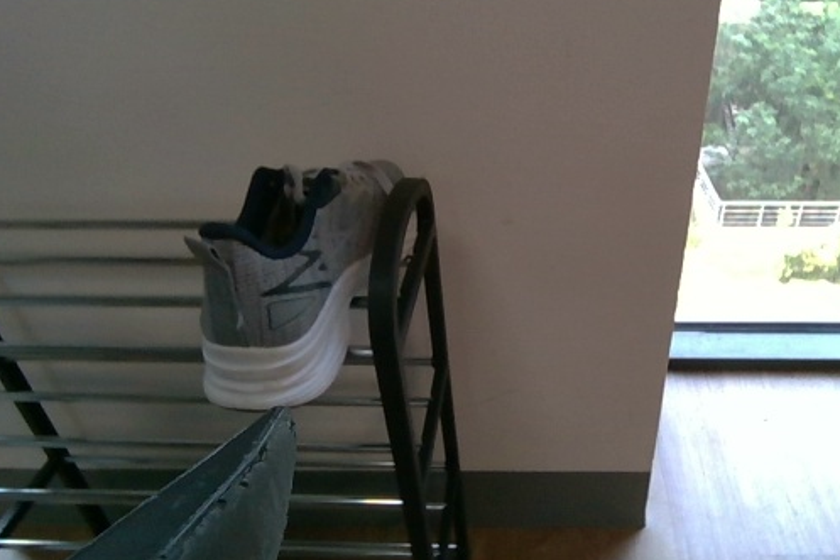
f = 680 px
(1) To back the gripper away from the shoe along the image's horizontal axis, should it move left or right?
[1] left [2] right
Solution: 2
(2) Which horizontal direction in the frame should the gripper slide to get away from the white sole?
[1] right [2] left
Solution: 1
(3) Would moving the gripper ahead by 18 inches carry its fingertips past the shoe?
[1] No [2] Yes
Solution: 2
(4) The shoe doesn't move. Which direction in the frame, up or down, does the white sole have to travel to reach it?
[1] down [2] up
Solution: 2
